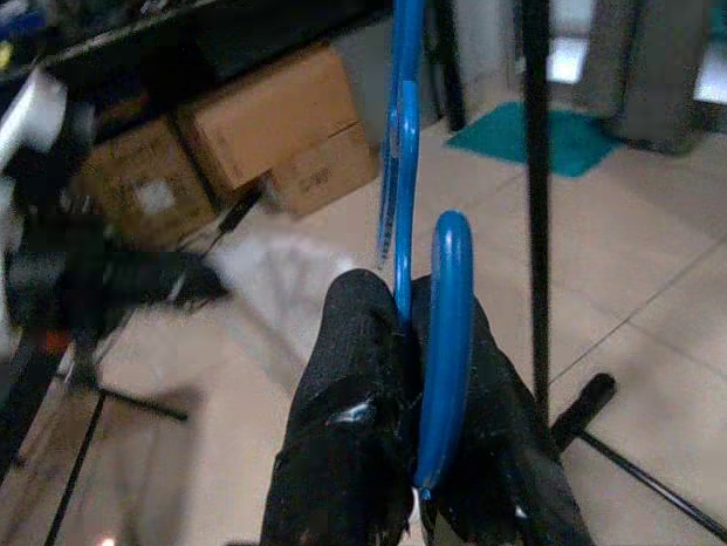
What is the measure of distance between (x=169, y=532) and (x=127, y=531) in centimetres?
10.6

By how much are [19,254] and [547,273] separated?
1.693 ft

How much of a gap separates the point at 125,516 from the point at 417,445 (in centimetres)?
117.9

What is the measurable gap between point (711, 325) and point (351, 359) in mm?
1085

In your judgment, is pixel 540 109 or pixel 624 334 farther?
pixel 624 334

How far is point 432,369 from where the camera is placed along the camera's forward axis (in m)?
0.06

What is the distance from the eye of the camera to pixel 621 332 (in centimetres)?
95.3

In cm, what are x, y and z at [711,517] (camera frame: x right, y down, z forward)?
(51.6, 36.2, 70.2)

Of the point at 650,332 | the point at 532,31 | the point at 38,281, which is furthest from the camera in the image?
the point at 650,332

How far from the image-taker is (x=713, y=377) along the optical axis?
0.84 m

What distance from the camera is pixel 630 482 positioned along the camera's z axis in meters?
0.77

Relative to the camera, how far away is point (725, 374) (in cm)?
84.5

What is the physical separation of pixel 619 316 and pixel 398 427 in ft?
3.48

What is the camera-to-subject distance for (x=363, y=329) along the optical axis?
2.82 inches

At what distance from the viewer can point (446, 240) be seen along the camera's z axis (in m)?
0.06

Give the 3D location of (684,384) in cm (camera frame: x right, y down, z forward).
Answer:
(58.4, 20.3, 85.2)

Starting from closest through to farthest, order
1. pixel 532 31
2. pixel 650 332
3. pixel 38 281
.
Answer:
pixel 38 281 < pixel 532 31 < pixel 650 332

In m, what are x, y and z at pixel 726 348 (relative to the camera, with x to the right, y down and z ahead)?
(0.677, 0.141, 0.873)

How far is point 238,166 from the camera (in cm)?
143.4

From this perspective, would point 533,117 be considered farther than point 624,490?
No

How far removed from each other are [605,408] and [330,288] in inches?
36.47

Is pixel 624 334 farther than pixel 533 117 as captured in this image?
Yes

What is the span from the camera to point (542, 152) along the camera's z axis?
1.535ft
